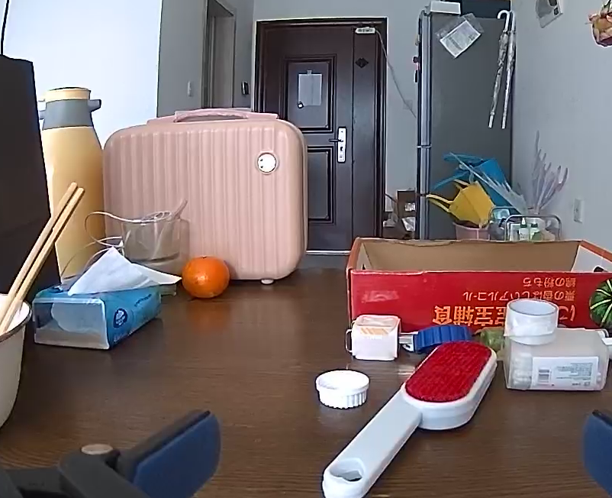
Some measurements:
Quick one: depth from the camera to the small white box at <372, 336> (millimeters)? Around 518 millimeters.
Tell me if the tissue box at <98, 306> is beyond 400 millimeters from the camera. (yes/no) Yes.
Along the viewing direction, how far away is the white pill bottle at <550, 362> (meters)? Around 0.416 meters.
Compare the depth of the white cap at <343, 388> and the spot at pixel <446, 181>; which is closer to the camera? The white cap at <343, 388>.
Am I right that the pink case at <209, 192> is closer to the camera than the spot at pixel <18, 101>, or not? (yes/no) No.
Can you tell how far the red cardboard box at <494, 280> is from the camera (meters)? Around 0.558 meters.
